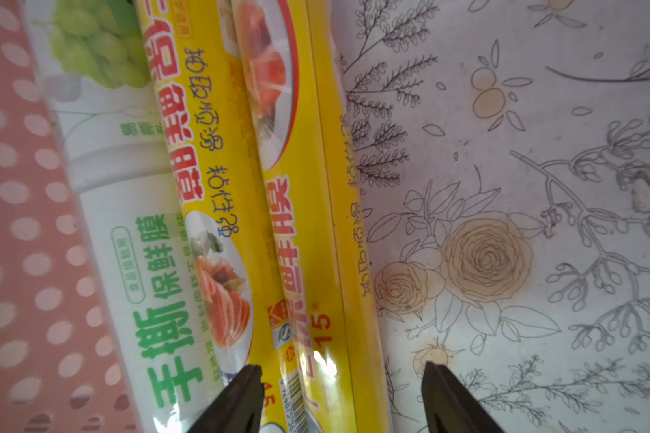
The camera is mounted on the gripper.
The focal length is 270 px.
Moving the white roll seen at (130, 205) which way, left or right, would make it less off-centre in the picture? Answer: right
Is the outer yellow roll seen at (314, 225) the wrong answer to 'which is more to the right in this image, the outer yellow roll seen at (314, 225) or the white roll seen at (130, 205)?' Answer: no
